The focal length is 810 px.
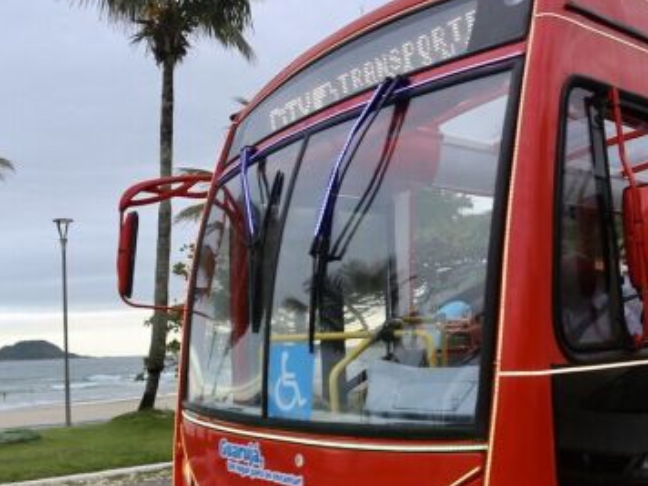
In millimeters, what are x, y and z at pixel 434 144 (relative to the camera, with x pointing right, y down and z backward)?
(424, -373, -3110)

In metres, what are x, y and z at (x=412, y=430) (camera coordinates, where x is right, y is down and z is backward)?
(0.30, 0.64, -2.69)

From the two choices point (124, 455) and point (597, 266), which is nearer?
point (597, 266)

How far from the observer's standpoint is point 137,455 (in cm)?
1084

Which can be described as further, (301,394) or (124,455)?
(124,455)

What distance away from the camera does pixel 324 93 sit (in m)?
3.59

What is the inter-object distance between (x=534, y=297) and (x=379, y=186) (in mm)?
831

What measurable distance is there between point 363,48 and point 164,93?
13393mm

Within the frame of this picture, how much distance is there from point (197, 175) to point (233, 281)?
91 cm

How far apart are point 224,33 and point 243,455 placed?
14.3m

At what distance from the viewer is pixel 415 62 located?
316 cm

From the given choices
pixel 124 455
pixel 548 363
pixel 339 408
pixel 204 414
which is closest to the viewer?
pixel 548 363

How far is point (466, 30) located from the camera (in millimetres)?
3045

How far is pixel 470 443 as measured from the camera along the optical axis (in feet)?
8.25

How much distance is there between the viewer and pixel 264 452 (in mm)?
3264

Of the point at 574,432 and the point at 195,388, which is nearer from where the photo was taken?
the point at 574,432

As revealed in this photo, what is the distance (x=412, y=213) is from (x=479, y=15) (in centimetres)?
77

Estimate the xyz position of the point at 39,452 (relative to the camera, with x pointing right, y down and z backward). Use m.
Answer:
(-4.05, 2.99, -11.37)

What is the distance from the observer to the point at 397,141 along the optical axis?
3125mm

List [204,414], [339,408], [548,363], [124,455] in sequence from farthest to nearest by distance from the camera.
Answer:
[124,455] → [204,414] → [339,408] → [548,363]

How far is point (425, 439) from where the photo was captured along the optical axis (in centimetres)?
264

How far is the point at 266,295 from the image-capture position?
3487mm

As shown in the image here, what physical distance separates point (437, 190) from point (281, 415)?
43.1 inches
